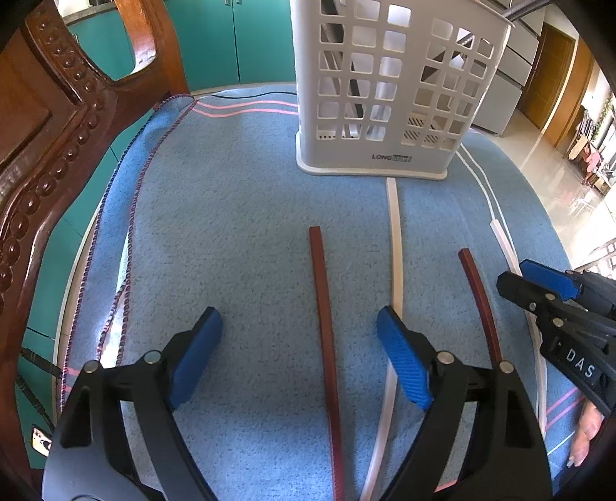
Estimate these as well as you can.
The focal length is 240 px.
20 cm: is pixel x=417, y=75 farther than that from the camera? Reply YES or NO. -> NO
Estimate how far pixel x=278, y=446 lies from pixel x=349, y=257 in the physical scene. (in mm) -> About 110 mm, straight-line.
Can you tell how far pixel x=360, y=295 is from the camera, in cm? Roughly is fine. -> Close to 12 cm.
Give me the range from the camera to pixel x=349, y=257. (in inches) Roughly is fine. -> Its depth is about 5 in.
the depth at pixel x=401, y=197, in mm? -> Depth: 159 mm.
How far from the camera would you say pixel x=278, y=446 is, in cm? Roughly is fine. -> It's 8 cm away.
